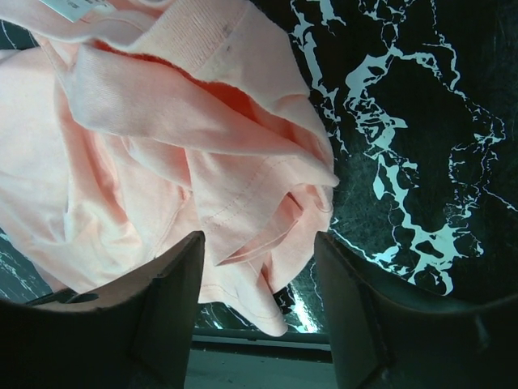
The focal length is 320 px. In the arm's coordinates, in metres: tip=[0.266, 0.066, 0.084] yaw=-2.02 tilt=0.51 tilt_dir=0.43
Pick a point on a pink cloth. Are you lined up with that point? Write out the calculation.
Pink cloth: at (159, 121)
Spot straight below the gripper: (290, 192)
Error right in the picture ≈ -0.047 m
Error up in the picture ≈ 0.051 m
Picture right, in the arm's axes = (cos(yaw), sin(yaw)) = (cos(-2.02), sin(-2.02)) = (-0.434, -0.901)
Picture up, in the arm's axes = (-sin(yaw), cos(yaw)) = (0.901, -0.434)
Move = error right · picture right + error up · picture up = -0.047 · (-0.434, -0.901) + 0.051 · (0.901, -0.434) = (0.066, 0.020) m
New position = tip + move = (0.266, 0.066) + (0.066, 0.020) = (0.332, 0.086) m
Distance to move = √(0.066² + 0.020²) = 0.069 m
Lined up (within 0.02 m)? 0.069 ≥ 0.02, so no
